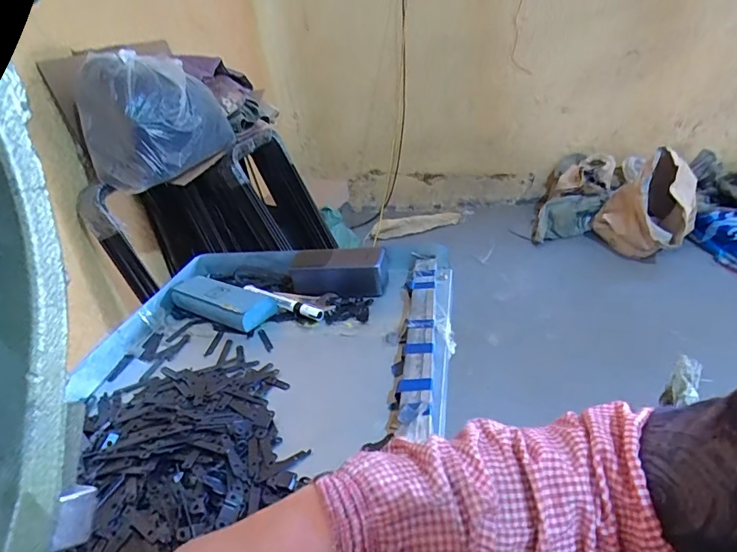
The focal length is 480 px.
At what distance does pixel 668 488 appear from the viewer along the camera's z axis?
10.80 inches

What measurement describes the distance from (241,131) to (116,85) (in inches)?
16.87

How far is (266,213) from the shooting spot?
158.4 centimetres

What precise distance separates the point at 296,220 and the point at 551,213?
1284 millimetres

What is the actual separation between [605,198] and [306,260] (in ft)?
6.883

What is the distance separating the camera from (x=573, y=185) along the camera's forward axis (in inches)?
93.74

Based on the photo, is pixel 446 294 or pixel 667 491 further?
pixel 446 294

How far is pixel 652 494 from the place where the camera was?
28.1 centimetres

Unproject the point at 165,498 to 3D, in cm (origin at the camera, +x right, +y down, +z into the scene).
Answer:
(-16.2, 17.8, 38.6)

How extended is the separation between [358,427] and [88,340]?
49.17 inches

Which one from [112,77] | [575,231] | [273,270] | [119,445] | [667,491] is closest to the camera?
[667,491]

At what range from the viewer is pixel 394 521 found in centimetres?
27.1

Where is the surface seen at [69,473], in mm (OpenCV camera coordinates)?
(-112, 74, 180)

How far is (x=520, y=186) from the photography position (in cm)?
261.8

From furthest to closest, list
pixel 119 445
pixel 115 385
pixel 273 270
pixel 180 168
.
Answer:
pixel 180 168 > pixel 273 270 > pixel 115 385 > pixel 119 445

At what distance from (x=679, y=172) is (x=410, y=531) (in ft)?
7.221

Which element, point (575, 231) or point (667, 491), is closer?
point (667, 491)

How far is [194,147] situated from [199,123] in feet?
0.223

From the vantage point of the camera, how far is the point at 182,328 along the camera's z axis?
651 mm

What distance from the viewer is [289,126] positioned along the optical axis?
2.649 m

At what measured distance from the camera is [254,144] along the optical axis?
1639 mm

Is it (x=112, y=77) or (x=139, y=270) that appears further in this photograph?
(x=139, y=270)

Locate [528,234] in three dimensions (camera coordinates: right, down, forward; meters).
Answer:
(0.778, -0.203, 2.347)
